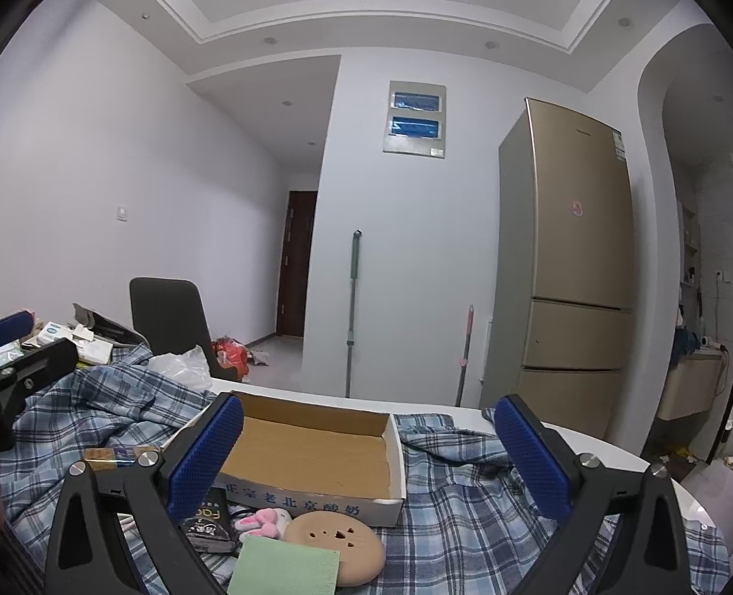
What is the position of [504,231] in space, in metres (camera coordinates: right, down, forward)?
(0.669, -0.327, 1.314)

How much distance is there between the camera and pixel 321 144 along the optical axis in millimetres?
3162

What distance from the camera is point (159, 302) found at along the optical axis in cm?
90.5

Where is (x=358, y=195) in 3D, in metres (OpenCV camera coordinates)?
(-0.040, -0.529, 1.486)

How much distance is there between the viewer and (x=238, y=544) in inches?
6.40

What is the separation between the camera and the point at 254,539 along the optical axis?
14.3 cm

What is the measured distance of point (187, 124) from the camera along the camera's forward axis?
179.3cm

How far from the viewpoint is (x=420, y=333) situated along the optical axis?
1.468m

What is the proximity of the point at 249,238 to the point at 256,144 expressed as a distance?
3.753ft

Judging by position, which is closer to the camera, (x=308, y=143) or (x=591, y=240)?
(x=591, y=240)

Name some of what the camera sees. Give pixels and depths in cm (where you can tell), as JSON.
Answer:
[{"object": "empty cardboard box", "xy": [315, 451], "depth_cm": 33.8}, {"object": "black carton", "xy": [208, 523], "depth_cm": 15.7}, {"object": "pink plush bunny", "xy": [264, 521], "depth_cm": 17.9}, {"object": "blue plaid cloth", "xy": [465, 509], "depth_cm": 23.5}, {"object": "green cloth", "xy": [286, 577]}]

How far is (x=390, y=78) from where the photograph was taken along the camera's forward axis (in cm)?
143.2

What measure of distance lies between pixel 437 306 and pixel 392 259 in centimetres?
32.5

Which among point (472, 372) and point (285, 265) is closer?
point (472, 372)

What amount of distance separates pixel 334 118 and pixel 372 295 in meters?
1.040

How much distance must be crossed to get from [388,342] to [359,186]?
32.29 inches

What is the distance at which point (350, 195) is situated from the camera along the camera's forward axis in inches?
58.64

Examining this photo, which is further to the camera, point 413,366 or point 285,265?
point 285,265
